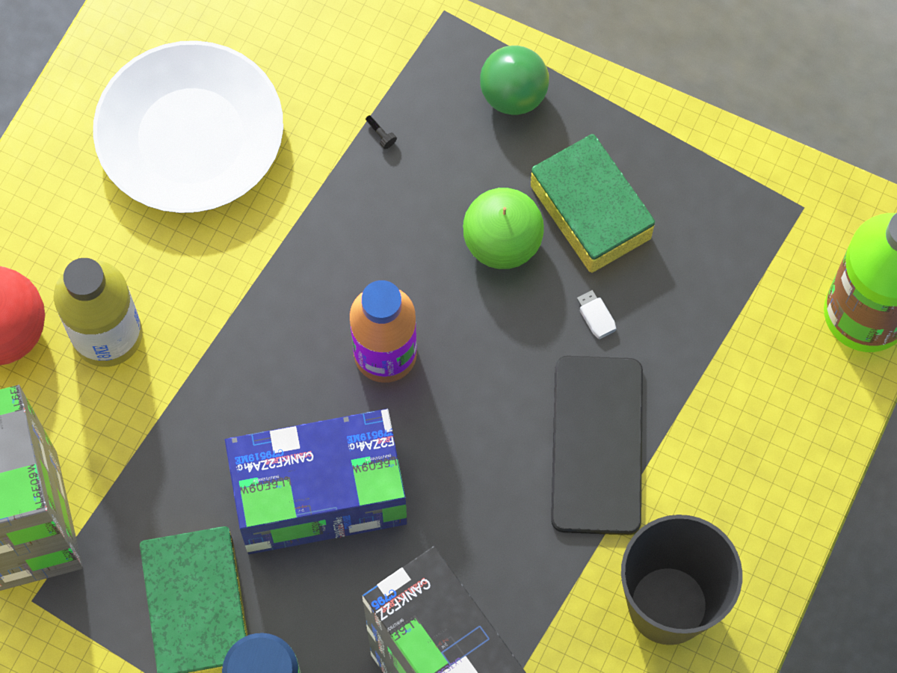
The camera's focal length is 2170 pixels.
Q: Camera-to-ball seen at (514,80) range? Answer in a sentence.
A: The ball seen at (514,80) sits about 1.75m away.
Q: what depth is the phone seen at (597,446) at
Answer in a sentence.
A: Its depth is about 1.69m.
Q: What's the camera's distance to the plate seen at (187,126)? Answer in a sentence.
A: The camera is 1.79m from the plate seen at (187,126).
Q: If you measured from the camera, would point (677,530) or point (895,423) be closer? Answer in a sentence.
A: The closer one is point (677,530).
Q: Looking at this photo, what's the depth of the bolt seen at (385,137)? Tell me briefly.
A: About 1.78m from the camera.
Q: What is the depth value of point (129,223)? Answer in a sentence.
A: The camera is 1.77m from point (129,223).
Q: Let me know the depth of point (454,383). Answer in a sentence.
A: Its depth is about 1.72m.
